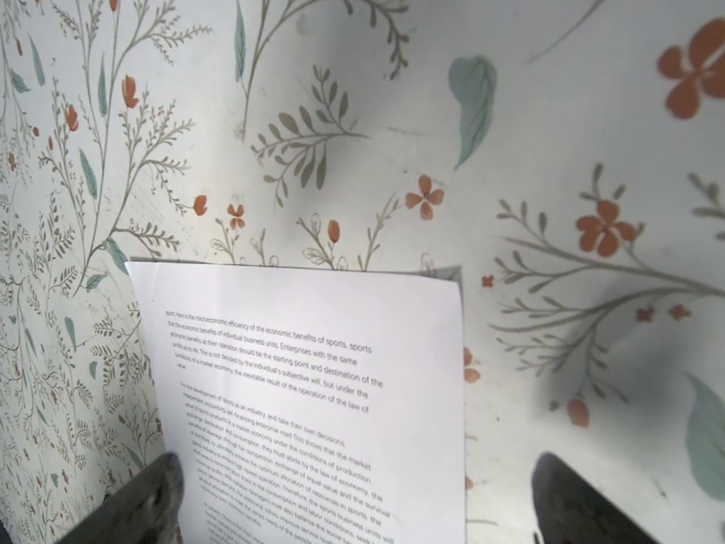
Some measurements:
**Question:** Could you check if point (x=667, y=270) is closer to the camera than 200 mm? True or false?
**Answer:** true

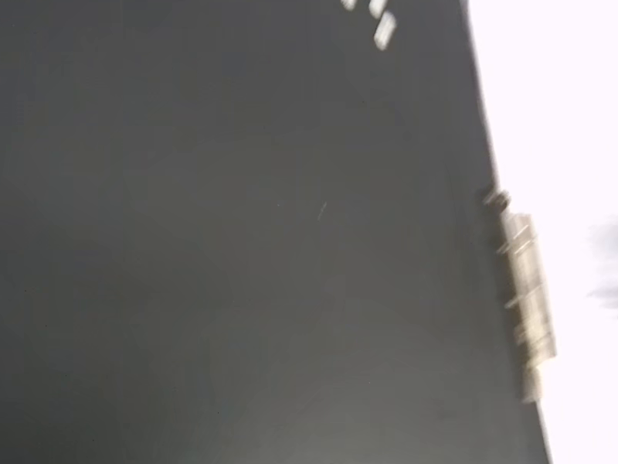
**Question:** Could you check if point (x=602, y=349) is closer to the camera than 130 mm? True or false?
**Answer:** false

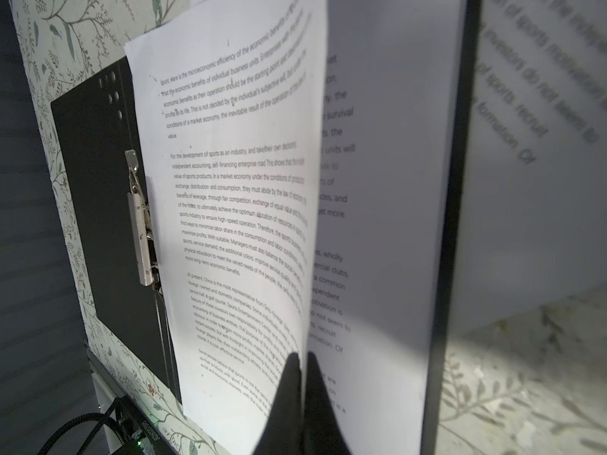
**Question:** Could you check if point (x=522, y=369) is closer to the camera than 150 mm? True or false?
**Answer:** true

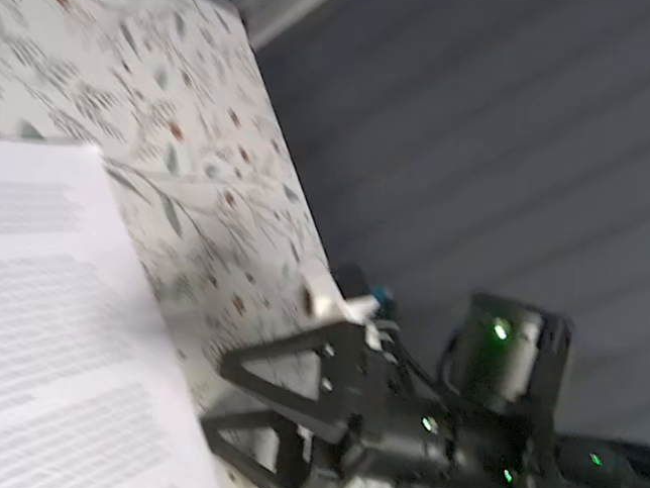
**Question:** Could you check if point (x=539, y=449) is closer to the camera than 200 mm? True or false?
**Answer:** false

